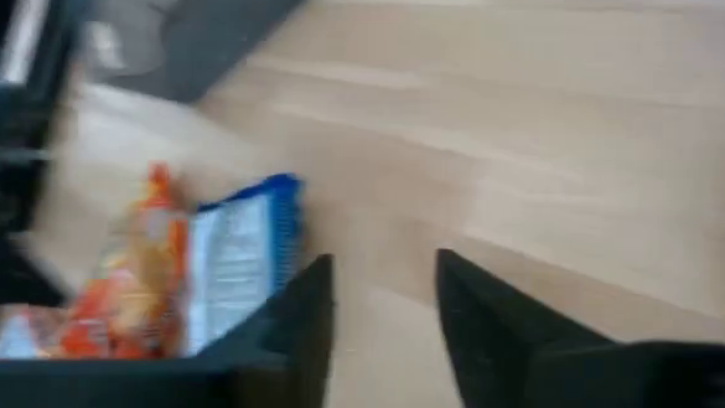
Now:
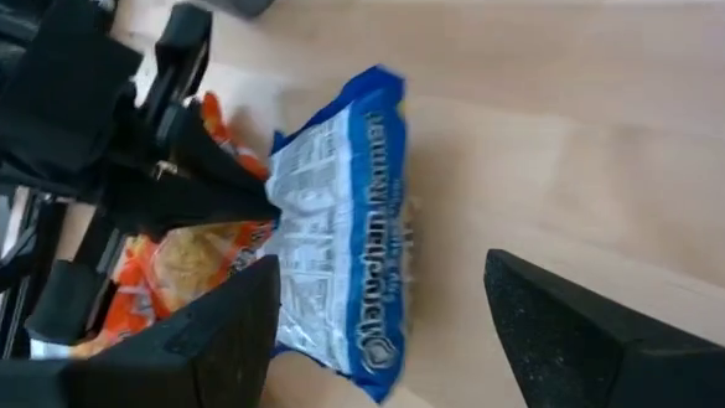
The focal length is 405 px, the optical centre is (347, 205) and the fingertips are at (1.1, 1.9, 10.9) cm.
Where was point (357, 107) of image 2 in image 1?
[270, 196]
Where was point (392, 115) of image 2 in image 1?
[292, 205]
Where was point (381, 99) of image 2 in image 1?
[286, 195]
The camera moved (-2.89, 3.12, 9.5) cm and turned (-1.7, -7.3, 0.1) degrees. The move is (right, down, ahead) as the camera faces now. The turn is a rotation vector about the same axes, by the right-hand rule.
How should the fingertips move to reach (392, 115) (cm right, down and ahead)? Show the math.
Match in image 1: (292, 205)
Lens distortion: small
Without the rotation = (292, 205) rotated by (1.7, 7.3, -0.1) degrees = (344, 193)
Shift in y = 193 - 115 = 78 px
Pixels from centre = 193 - 205 = -12 px
Depth = (focal length · move down - pixels from centre · move ahead) / shift = (405 · 3.12 - (-12) · 9.5) / 78 = (1263.6 - (-114)) / 78 = 1377.6 / 78 = 17.7 cm
Right of the camera = (x - centre x) · depth / focal length = (392 - 347) · 17.7 / 405 = 2.0 cm
Down from the camera = (y - centre y) · depth / focal length = (115 - 205) · 17.7 / 405 = -3.9 cm
Offset = (right, down, depth) - fingertips = (2.0, -3.9, 17.7) - (1.1, 1.9, 10.9) = (0.9, -5.8, 6.8) cm
Would closing now pinch that exact spot? no
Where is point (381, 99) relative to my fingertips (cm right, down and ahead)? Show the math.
Match in image 1: (286, 195)
Lens distortion: small
Without the rotation = (286, 195) rotated by (1.7, 7.3, -0.1) degrees = (338, 183)
Shift in y = 183 - 99 = 84 px
Pixels from centre = 183 - 205 = -22 px
Depth = (focal length · move down - pixels from centre · move ahead) / shift = (405 · 3.12 - (-22) · 9.5) / 84 = (1263.6 - (-209)) / 84 = 1472.6 / 84 = 17.5 cm
Right of the camera = (x - centre x) · depth / focal length = (381 - 347) · 17.5 / 405 = 1.5 cm
Down from the camera = (y - centre y) · depth / focal length = (99 - 205) · 17.5 / 405 = -4.6 cm
Offset = (right, down, depth) - fingertips = (1.5, -4.6, 17.5) - (1.1, 1.9, 10.9) = (0.4, -6.5, 6.6) cm
Would closing now pinch that exact spot? no
